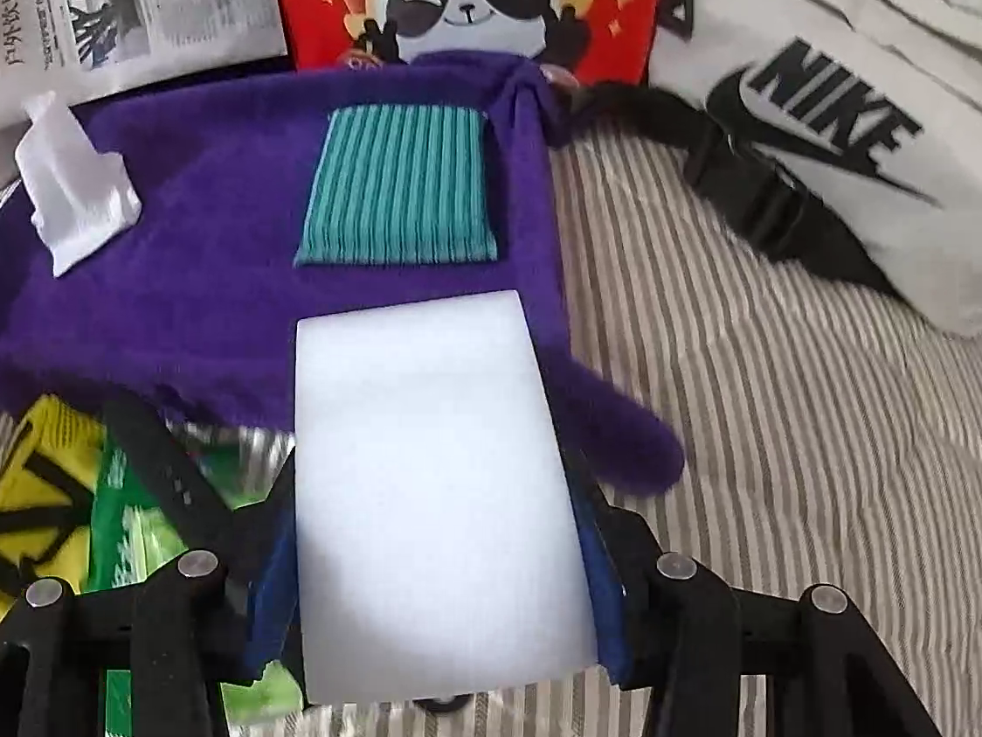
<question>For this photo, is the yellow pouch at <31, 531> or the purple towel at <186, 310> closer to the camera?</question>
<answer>Going with the yellow pouch.</answer>
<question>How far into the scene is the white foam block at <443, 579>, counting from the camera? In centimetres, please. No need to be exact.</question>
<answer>8 centimetres from the camera.</answer>
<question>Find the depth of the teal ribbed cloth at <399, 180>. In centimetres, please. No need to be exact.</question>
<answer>Estimated at 25 centimetres.</answer>
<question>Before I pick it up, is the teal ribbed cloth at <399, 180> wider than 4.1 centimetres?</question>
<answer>yep</answer>
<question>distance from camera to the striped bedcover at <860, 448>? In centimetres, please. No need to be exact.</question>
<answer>The camera is 18 centimetres from the striped bedcover at <860, 448>.</answer>
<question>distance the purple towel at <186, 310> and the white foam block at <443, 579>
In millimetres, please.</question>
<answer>I'd say 202 millimetres.</answer>
